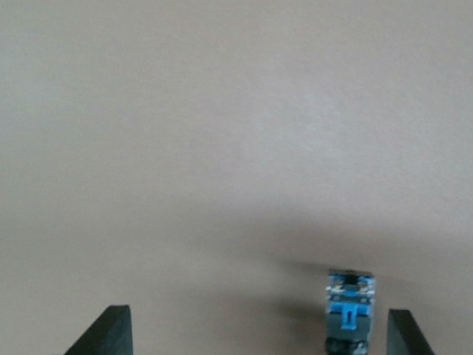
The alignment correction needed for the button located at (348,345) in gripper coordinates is 1.8 inches right and 2.6 inches down.
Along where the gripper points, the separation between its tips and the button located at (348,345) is 3.9 inches.
